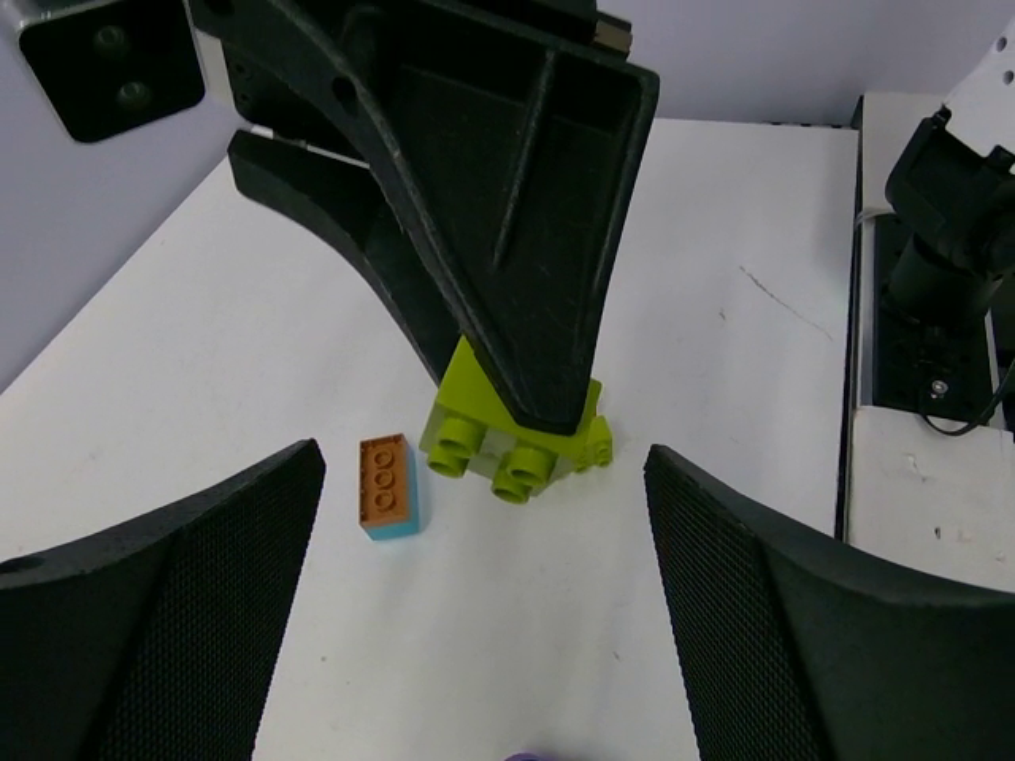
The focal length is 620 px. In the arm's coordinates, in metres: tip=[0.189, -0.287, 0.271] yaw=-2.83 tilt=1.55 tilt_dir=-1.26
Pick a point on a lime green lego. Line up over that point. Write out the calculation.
Lime green lego: pixel (473, 435)
Where the gripper would land: (480, 458)
Offset right in the picture ~ 0.004 m
Offset up in the picture ~ -0.009 m, after correcting for the viewing angle (in raw pixels, the point is above the landing spot)
Picture right, in the arm's axes = (cos(yaw), sin(yaw)) = (cos(-2.83), sin(-2.83)) = (-0.952, -0.307)
Picture up, in the arm's axes = (-sin(yaw), cos(yaw)) = (0.307, -0.952)
Move = offset right * picture right + offset up * picture up = 0.004 * (-0.952, -0.307) + (-0.009) * (0.307, -0.952) = (-0.007, 0.007) m
Goal = tip + move = (0.189, -0.287) + (-0.007, 0.007) = (0.182, -0.280) m
Length of the move = sqrt((-0.007)**2 + 0.007**2) = 0.010 m
Lined up to begin with (within 0.02 m)? 0.010 < 0.02, so yes
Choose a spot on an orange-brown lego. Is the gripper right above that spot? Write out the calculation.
Orange-brown lego: pixel (386, 498)
Where the gripper would land: (480, 458)
Offset right in the picture ~ -0.114 m
Offset up in the picture ~ 0.118 m, after correcting for the viewing angle (in raw pixels, the point is below the landing spot)
Picture right, in the arm's axes = (cos(yaw), sin(yaw)) = (cos(-2.83), sin(-2.83)) = (-0.952, -0.307)
Picture up, in the arm's axes = (-sin(yaw), cos(yaw)) = (0.307, -0.952)
Move = offset right * picture right + offset up * picture up = -0.114 * (-0.952, -0.307) + 0.118 * (0.307, -0.952) = (0.145, -0.077) m
Goal = tip + move = (0.189, -0.287) + (0.145, -0.077) = (0.334, -0.364) m
Length of the move = sqrt(0.145**2 + (-0.077)**2) = 0.164 m
Lined up (within 0.02 m)? 0.164 >= 0.02, so no
